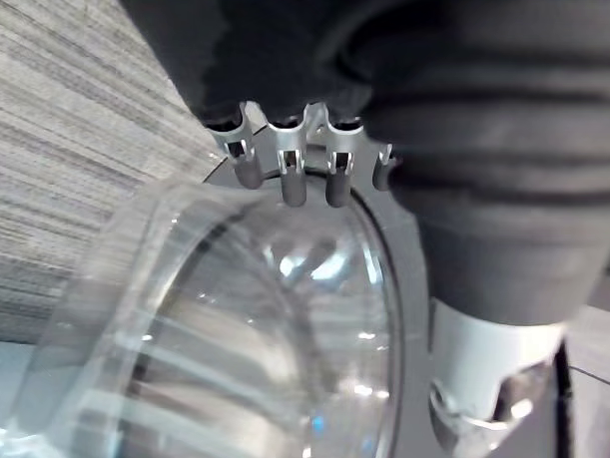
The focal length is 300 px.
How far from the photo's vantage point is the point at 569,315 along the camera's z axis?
63mm

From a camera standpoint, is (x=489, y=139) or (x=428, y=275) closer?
(x=489, y=139)

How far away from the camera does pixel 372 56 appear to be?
0.183 feet

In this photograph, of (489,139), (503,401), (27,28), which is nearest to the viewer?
(489,139)

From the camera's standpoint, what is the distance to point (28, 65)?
45.0 cm

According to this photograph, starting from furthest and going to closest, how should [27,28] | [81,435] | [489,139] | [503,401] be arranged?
[27,28]
[81,435]
[503,401]
[489,139]

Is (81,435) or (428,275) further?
(81,435)

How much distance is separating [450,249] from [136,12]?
8.5cm

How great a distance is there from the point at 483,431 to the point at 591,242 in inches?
2.32

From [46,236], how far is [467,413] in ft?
2.068

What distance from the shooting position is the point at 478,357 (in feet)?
0.230

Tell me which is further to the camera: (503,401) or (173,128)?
(173,128)

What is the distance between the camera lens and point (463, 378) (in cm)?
7.4

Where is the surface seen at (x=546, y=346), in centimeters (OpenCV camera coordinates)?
(5.5, 2.7, 6.6)

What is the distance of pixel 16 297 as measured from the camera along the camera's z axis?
49.4cm

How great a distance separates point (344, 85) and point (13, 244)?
2.043ft

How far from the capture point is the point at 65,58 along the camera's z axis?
0.471 meters

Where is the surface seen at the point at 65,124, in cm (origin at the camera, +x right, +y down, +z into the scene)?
(-37.1, -16.2, 48.7)

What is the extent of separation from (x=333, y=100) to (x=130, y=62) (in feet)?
1.894

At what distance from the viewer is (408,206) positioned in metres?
0.062

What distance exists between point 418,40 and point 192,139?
615 mm

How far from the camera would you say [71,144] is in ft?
1.629

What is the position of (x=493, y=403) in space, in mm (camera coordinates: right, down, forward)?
(48, 45, 73)
